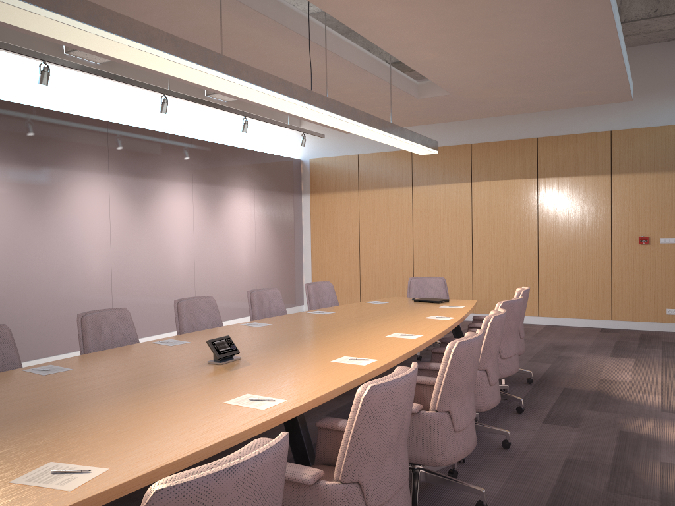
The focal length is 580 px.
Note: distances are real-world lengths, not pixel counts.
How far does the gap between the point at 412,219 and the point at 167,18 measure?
691 centimetres

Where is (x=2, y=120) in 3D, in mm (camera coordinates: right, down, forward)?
(-3664, -1452, 6390)

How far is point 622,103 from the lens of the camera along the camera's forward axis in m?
8.85

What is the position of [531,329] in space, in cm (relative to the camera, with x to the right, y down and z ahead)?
(300, 119, 904)

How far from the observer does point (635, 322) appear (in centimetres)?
887

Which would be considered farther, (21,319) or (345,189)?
(345,189)

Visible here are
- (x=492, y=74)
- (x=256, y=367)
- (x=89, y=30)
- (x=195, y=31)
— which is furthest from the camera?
(x=492, y=74)

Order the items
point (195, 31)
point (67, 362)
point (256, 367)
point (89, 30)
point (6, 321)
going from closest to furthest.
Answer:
point (89, 30)
point (256, 367)
point (67, 362)
point (195, 31)
point (6, 321)

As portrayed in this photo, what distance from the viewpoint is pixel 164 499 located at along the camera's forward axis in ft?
4.11

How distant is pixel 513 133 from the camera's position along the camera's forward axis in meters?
9.65

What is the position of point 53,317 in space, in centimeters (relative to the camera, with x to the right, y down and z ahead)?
(-337, 76, 692)

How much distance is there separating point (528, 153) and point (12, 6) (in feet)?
27.9

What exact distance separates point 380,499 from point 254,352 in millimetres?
1750

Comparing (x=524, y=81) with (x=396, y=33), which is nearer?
(x=396, y=33)

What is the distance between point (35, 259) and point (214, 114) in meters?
4.23

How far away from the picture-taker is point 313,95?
422 centimetres

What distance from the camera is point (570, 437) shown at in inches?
166

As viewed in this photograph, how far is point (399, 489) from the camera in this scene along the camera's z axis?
2.30 meters

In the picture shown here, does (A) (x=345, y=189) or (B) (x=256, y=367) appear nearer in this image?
(B) (x=256, y=367)

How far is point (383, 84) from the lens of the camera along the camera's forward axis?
6196 millimetres

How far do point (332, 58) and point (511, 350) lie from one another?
2.99m

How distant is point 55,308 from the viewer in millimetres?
6949

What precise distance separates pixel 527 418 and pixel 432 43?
3.18 meters
